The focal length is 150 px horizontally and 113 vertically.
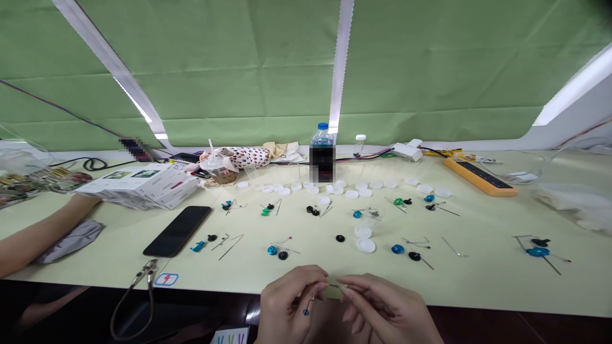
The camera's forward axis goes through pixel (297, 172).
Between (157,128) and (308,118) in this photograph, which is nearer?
(308,118)

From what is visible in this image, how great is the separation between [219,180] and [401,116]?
0.703 metres

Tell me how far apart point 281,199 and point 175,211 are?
1.020 ft

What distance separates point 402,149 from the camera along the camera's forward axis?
58.0 cm

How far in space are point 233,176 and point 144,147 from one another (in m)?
0.599

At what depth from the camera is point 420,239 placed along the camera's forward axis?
334 millimetres

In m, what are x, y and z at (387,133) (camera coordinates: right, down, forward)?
(0.347, -0.201, 0.586)

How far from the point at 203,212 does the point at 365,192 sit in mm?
476

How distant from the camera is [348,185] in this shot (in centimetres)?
48.8

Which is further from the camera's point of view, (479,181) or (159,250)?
(479,181)

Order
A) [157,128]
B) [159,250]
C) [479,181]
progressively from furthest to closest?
[157,128] > [479,181] > [159,250]

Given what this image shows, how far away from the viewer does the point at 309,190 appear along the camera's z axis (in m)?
0.486

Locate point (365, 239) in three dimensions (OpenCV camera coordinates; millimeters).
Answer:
(149, 195, 333)

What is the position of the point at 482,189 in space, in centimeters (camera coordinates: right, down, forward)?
(54.8, 6.7, 45.1)

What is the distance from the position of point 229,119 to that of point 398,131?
0.667m

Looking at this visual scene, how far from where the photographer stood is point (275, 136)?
0.633m

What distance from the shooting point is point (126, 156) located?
0.638m

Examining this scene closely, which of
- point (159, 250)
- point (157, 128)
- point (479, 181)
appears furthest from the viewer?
point (157, 128)

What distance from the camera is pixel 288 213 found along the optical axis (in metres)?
0.416

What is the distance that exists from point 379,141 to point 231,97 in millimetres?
605

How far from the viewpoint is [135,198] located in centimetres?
43.9

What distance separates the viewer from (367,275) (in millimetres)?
199

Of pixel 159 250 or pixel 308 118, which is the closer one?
pixel 159 250
